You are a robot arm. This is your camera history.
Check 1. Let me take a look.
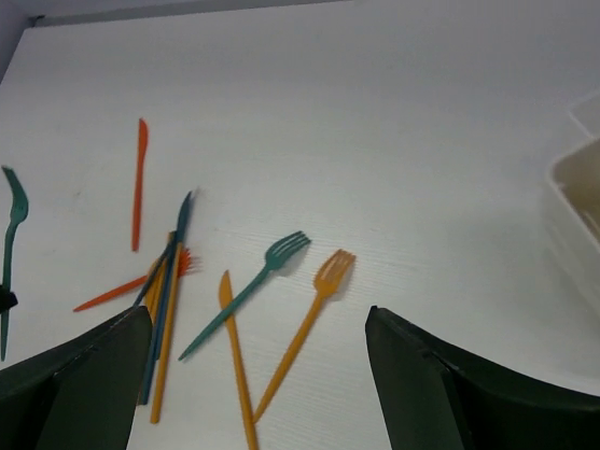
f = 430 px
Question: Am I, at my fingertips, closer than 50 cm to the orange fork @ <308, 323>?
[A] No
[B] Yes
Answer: [B] Yes

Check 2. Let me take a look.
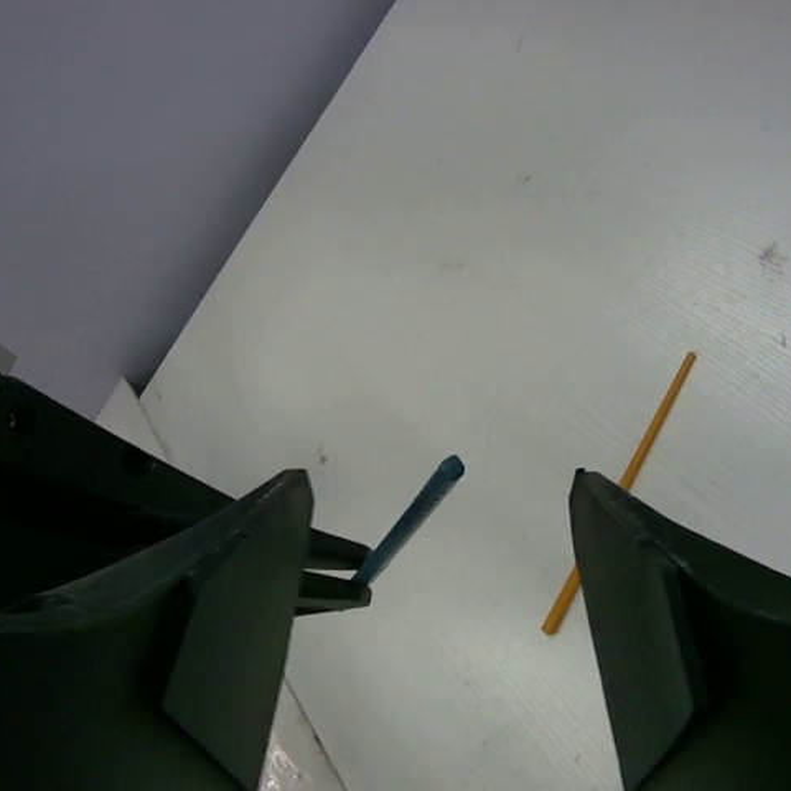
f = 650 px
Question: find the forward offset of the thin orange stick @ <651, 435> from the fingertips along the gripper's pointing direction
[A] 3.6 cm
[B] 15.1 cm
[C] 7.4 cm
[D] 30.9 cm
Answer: [B] 15.1 cm

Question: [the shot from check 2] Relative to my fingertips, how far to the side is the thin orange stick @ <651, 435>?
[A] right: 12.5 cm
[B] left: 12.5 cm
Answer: [A] right: 12.5 cm

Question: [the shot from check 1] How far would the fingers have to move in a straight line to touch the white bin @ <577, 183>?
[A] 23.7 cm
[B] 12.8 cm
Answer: [A] 23.7 cm

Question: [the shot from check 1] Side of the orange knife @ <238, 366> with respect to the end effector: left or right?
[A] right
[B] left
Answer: [B] left

